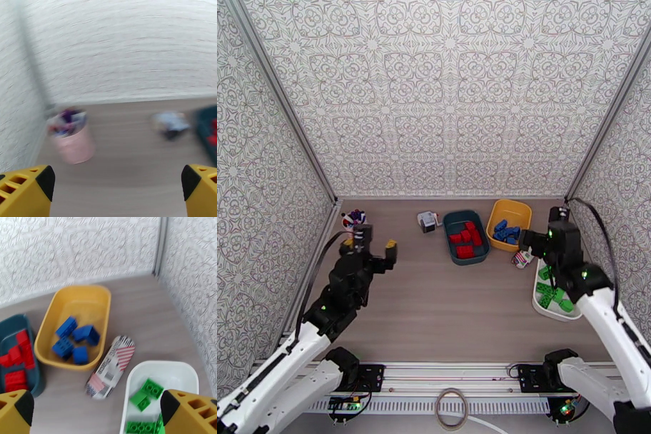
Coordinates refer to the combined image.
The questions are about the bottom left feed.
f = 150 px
Can you tell how far the striped flat packet at <111, 367> is from the camera? I need it in cm.
Answer: Approximately 32.3 cm.
Can you tell how far the spot at pixel <147, 374> is from the camera? I need it in cm.
Answer: Approximately 32.7 cm.
Can you tell how far the blue bricks at <80, 333> is from the camera? I need it in cm.
Answer: Approximately 38.1 cm.
Can you tell how far the spot at pixel <129, 362> is from the camera? I need it in cm.
Answer: Approximately 36.4 cm.
Can you tell how far the spot at pixel <20, 414> is from the camera? I need it in cm.
Answer: Approximately 6.7 cm.
Can you tell how far the spot at pixel <52, 376> is from the camera? I need it in cm.
Answer: Approximately 34.4 cm.
From this vantage point, how far off is the spot at pixel <182, 232>? I need it in cm.
Answer: Roughly 35.9 cm from the viewpoint.
What's the depth to the spot at pixel <125, 353>? I need it in cm.
Answer: Around 34.5 cm.
